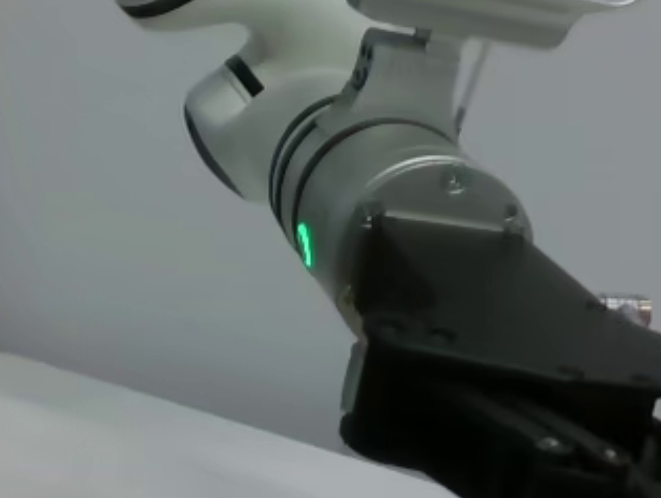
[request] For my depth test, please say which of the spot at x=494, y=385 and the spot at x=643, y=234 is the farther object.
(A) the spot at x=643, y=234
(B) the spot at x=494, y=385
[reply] (A)
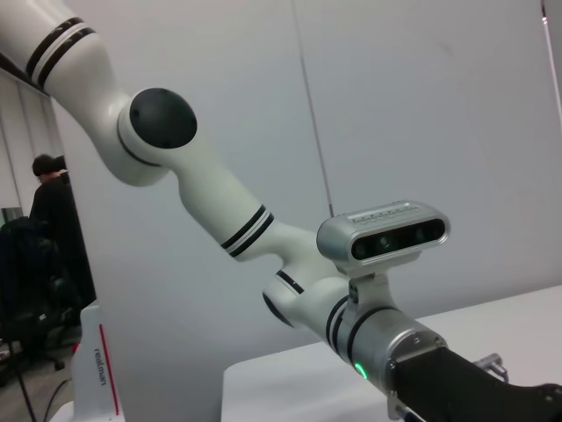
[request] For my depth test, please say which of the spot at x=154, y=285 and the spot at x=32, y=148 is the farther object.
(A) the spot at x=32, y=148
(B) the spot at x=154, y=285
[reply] (A)
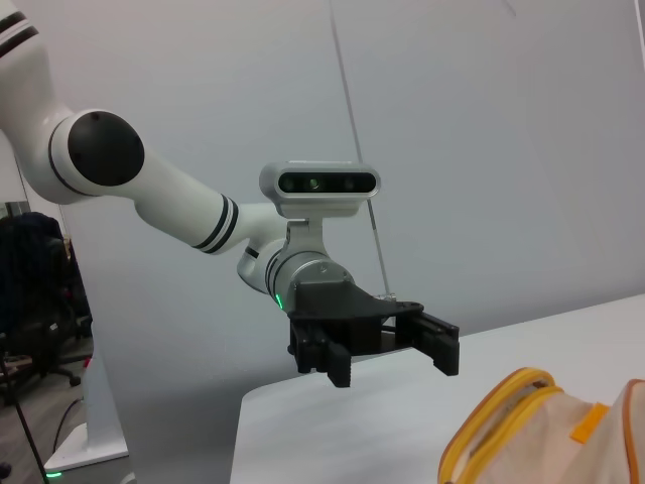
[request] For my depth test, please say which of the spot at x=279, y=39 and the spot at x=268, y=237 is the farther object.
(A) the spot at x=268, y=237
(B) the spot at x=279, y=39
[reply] (B)
